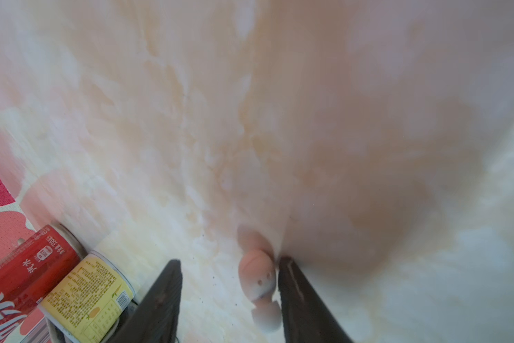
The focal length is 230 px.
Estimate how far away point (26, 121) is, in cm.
17.6
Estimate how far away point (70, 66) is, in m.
0.11
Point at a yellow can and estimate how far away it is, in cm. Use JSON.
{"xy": [85, 305], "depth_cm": 23.2}
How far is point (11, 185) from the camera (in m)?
0.36
